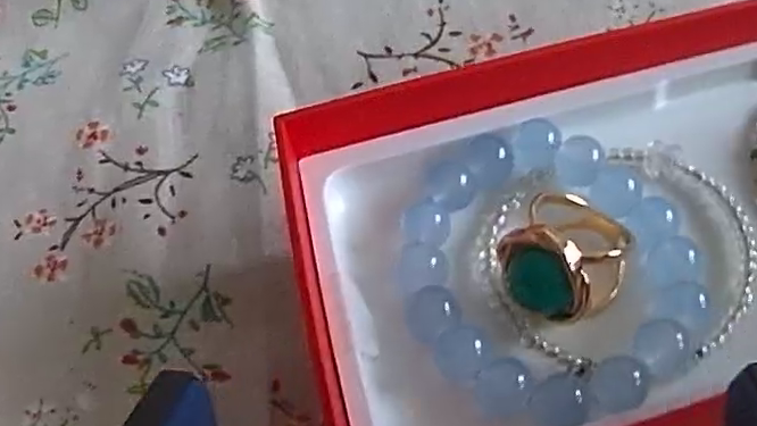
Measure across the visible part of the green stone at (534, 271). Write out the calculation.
Physical size ≈ 1.5 cm
Edges: (526, 245), (548, 317)
Size in the image = sqrt((548 - 526)^2 + (317 - 245)^2) = 75 px
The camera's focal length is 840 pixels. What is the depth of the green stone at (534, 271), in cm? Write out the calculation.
Distance from the camera = focal length * physical size / size in the image = 840 * 1.5 / 75 = 16.8 cm
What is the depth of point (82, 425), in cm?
18.7
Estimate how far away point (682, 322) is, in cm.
16.4
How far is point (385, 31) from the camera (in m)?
0.270
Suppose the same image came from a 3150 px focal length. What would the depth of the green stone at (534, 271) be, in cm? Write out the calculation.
Distance from the camera = focal length * physical size / size in the image = 3150 * 1.5 / 75 = 63.0 cm
